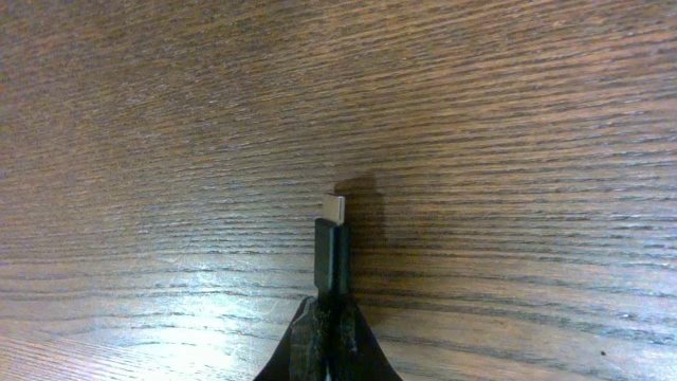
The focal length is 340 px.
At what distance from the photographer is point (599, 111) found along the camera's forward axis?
7.0 cm

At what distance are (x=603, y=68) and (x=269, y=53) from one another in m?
0.076

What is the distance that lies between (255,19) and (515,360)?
0.110 metres

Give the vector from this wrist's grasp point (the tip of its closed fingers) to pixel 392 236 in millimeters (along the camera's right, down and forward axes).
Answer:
(15, -23, -5)

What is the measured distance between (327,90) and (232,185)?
0.041 m

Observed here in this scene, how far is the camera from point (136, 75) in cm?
10.9

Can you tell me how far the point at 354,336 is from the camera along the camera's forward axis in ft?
0.228

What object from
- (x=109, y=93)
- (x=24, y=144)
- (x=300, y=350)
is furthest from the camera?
(x=24, y=144)

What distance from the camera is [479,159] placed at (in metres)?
0.079

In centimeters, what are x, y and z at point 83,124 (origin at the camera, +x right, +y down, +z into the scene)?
(-9.0, -2.3, 12.2)

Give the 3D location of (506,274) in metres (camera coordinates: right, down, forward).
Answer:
(0.041, 0.020, 0.082)

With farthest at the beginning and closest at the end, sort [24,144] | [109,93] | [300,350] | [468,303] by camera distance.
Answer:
[24,144] → [109,93] → [468,303] → [300,350]

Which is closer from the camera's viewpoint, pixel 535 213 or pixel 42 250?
pixel 535 213

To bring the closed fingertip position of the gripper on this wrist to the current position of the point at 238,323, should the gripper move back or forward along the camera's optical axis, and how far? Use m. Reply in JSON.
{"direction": "forward", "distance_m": 0.019}

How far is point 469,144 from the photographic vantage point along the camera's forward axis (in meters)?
0.079

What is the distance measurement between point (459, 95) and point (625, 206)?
41 millimetres

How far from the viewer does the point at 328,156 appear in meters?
0.092

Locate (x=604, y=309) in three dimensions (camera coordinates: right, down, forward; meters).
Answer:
(0.060, 0.027, 0.076)

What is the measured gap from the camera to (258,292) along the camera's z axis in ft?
0.354

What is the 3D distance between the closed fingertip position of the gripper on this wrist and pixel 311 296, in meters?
0.009

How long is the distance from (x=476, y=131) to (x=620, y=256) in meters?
0.040

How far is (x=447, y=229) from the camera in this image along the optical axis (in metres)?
0.084

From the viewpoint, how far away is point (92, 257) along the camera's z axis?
0.437 ft

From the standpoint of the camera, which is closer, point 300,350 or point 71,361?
point 300,350

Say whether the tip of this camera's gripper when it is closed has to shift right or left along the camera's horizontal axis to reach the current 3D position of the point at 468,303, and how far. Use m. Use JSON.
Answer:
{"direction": "right", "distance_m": 0.034}

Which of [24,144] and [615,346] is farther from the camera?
[24,144]
